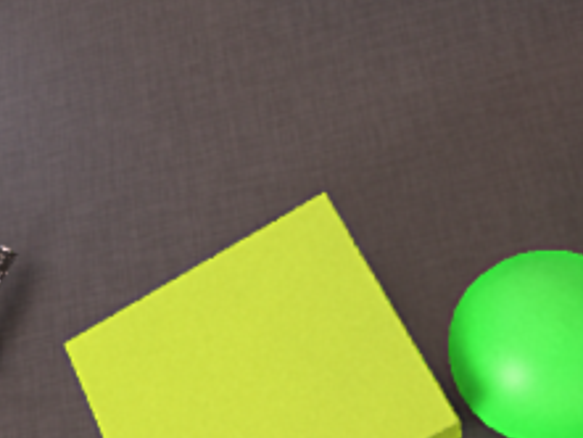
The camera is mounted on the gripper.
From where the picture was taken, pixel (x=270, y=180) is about 22.1 cm away.
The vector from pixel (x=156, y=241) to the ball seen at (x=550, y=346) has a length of 11.8 cm.
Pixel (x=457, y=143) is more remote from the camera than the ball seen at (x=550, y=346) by 6.5 cm.
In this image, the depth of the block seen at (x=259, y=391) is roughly 15.9 cm.
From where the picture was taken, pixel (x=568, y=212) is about 19.9 cm away.
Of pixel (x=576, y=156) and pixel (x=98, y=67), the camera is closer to pixel (x=576, y=156).
